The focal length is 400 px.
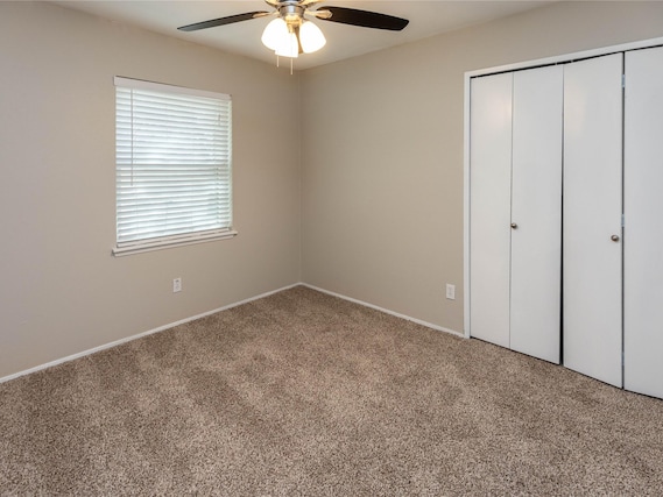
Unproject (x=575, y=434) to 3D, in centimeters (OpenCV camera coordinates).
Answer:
(123, 94, 209)

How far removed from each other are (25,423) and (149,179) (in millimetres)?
1877

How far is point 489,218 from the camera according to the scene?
3.09m

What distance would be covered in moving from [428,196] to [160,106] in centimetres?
232

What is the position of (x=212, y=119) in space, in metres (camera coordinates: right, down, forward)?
(-1.08, -1.18, 3.63)

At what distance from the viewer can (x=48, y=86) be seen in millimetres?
2583

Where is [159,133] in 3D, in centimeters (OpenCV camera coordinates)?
(-141, -94, 324)

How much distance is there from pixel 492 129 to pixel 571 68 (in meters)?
0.59

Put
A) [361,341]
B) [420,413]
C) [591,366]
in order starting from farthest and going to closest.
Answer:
[361,341], [591,366], [420,413]

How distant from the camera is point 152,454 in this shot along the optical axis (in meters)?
1.89

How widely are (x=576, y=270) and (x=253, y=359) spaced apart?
7.44 ft

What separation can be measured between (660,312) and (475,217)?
125 cm

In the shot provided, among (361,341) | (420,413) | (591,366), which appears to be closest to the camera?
(420,413)

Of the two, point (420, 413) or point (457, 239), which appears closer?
point (420, 413)

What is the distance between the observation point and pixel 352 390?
2493 millimetres

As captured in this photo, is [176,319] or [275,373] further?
[176,319]

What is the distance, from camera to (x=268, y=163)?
419 cm

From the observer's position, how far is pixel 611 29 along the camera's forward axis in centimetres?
245

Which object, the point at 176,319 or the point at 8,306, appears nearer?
the point at 8,306

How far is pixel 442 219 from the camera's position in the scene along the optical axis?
3.36 meters

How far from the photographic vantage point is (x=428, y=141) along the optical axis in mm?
3380

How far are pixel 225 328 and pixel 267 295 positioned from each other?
3.04 feet

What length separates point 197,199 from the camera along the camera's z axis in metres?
3.60
